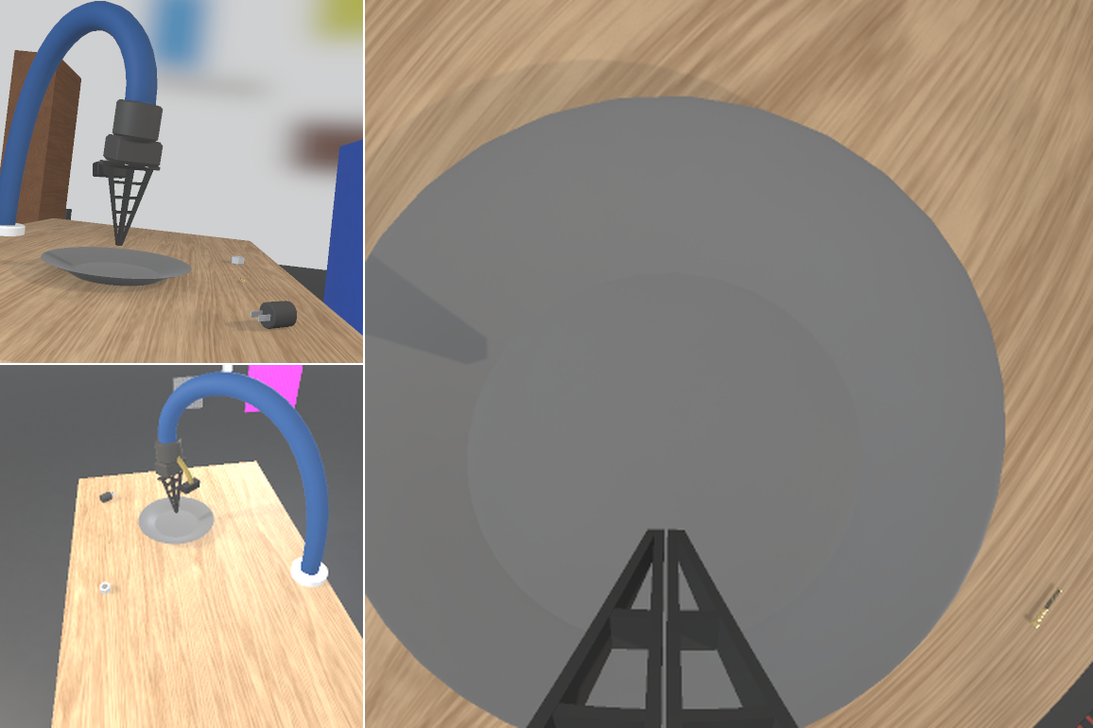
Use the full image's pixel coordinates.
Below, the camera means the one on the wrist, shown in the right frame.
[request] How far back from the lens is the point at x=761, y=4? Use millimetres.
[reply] 136 mm
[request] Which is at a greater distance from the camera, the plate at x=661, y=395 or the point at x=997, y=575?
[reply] the point at x=997, y=575
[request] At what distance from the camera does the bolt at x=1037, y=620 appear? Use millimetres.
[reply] 184 mm
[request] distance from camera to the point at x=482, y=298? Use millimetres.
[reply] 125 mm
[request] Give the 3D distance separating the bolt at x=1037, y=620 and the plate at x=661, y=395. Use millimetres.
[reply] 219 mm
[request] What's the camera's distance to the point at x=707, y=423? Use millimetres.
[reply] 145 mm
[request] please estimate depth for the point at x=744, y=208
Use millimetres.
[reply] 132 mm
